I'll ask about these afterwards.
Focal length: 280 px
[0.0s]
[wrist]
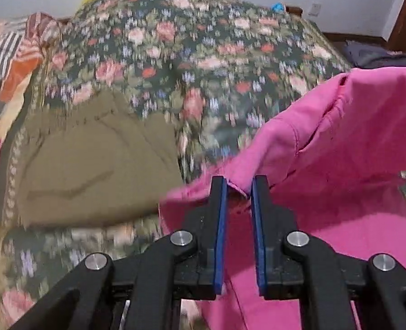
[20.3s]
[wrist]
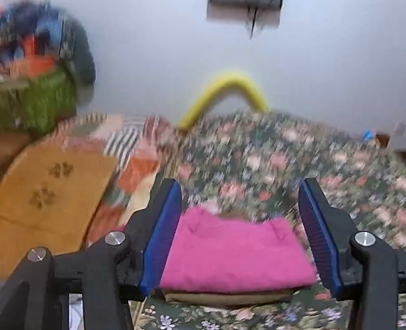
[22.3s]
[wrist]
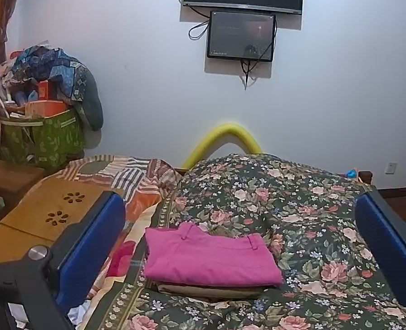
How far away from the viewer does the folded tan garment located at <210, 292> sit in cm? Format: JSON {"estimate_cm": 48.7}
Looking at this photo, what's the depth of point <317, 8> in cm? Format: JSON {"estimate_cm": 143.3}
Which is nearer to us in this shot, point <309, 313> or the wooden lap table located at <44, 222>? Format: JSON {"estimate": "point <309, 313>"}
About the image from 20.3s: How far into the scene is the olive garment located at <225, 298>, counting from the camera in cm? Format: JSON {"estimate_cm": 38.9}
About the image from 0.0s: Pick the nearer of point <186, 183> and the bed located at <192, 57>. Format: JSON {"estimate": "point <186, 183>"}
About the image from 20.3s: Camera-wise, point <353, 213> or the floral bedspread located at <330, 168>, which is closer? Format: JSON {"estimate": "point <353, 213>"}
